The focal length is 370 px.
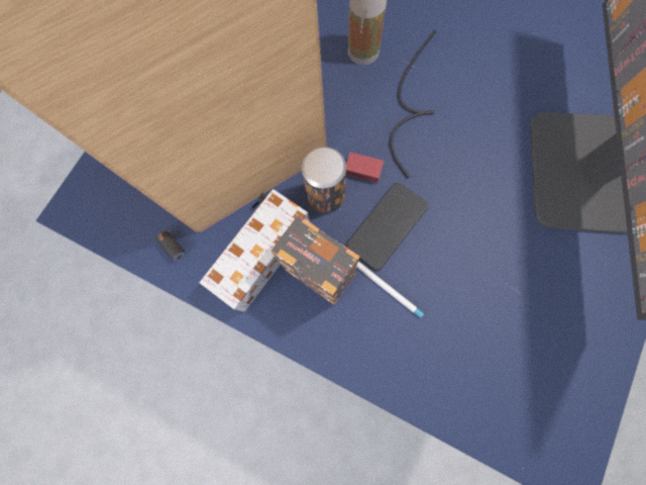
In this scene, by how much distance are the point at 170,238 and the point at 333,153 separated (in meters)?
0.316

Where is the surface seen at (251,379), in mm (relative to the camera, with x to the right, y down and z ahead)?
(-282, 542, 1477)

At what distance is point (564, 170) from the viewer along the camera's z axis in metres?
0.650

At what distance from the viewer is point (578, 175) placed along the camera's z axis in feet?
2.120

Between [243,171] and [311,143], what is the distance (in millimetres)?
126

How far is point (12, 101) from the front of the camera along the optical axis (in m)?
1.845

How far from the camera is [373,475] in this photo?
1.376 m

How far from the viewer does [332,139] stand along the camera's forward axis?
2.278ft

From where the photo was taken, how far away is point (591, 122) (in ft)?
2.196

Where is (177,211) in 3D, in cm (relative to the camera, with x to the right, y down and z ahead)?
(-21.9, -4.6, 55.9)

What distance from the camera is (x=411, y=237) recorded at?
64.2 centimetres

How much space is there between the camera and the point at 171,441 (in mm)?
1435

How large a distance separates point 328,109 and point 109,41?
1.526 feet

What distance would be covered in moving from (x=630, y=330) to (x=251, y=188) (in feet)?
2.137

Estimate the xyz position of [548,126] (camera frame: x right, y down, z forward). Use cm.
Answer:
(40.6, -20.8, 67.1)

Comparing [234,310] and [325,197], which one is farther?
[234,310]

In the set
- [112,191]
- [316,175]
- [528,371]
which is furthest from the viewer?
[112,191]

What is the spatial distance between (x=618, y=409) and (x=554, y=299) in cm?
17.9

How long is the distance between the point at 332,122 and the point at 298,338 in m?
0.399

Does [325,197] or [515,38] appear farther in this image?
[515,38]

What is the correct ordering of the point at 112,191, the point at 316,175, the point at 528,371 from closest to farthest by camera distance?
the point at 316,175 < the point at 528,371 < the point at 112,191

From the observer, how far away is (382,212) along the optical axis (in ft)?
2.123
